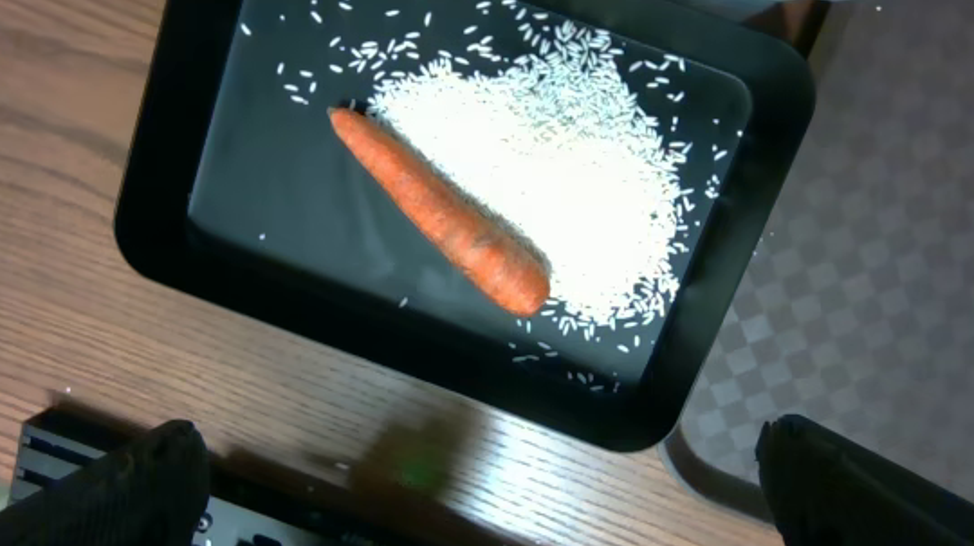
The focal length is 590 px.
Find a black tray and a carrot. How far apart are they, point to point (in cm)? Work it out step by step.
Black tray: at (192, 244), depth ≈ 30.4 cm
Carrot: at (496, 262), depth ≈ 26.7 cm
Gap across the image ≈ 15.8 cm
Depth gap = 30.4 - 26.7 = 3.7 cm
Distance = √(gap across the image² + depth gap²) = √(15.8² + 3.7²) = 16.2 cm
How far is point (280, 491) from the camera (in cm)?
31.9
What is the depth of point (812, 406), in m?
0.284
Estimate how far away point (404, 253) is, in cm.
29.5
